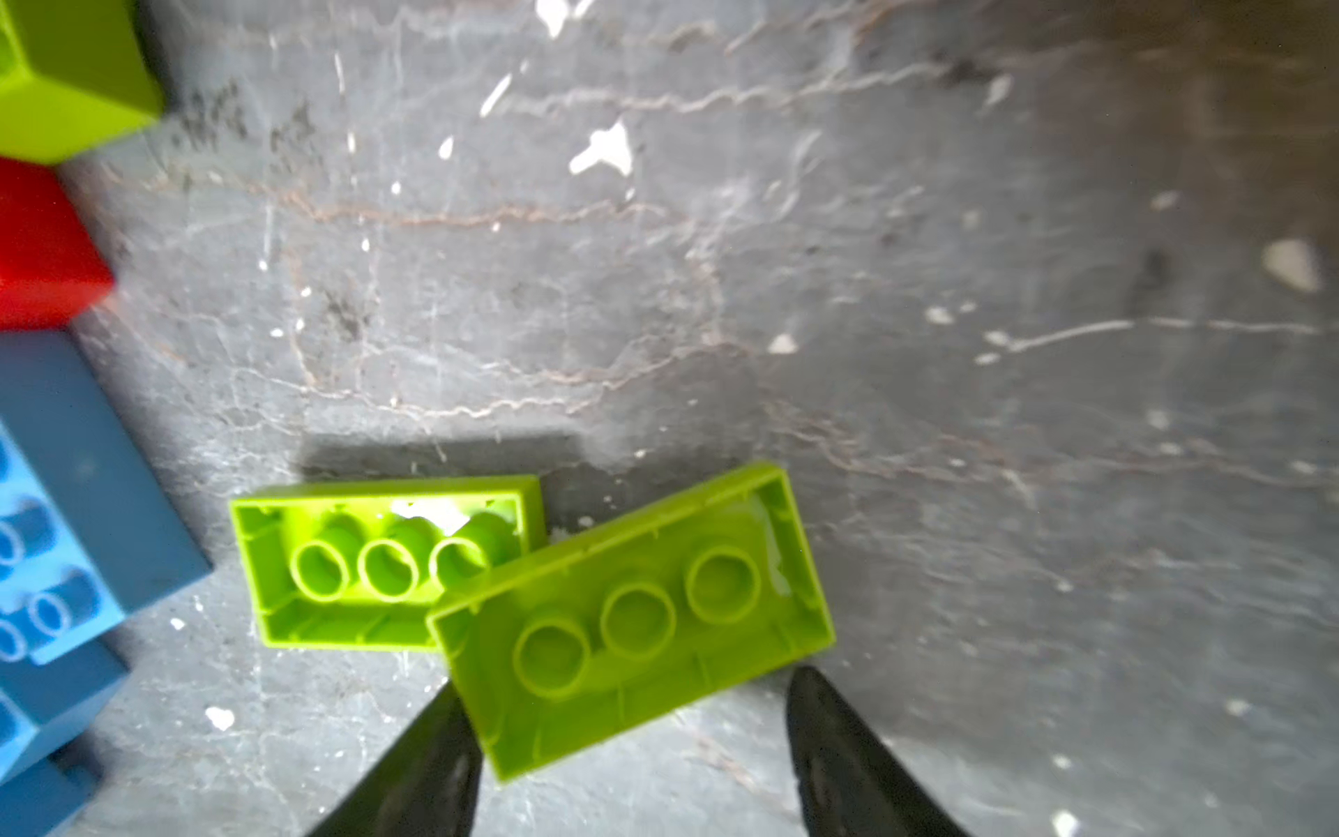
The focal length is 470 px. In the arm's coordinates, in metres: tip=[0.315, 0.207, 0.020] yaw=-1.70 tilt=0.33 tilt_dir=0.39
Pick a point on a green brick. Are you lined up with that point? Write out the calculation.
Green brick: at (637, 623)
Where the gripper would land: (637, 685)
Error right in the picture ≈ 0.001 m
Error up in the picture ≈ 0.018 m
Picture right, in the arm's axes = (cos(yaw), sin(yaw)) = (cos(-1.70), sin(-1.70)) = (-0.129, -0.992)
Picture up, in the arm's axes = (-sin(yaw), cos(yaw)) = (0.992, -0.129)
Move = error right × picture right + error up × picture up = 0.001 × (-0.129, -0.992) + 0.018 × (0.992, -0.129) = (0.018, -0.003) m
Target = tip + move = (0.315, 0.207) + (0.018, -0.003) = (0.333, 0.204) m
Length of the move = √(0.018² + (-0.003)²) = 0.018 m
Lined up (within 0.02 m)? 0.018 < 0.02, so yes
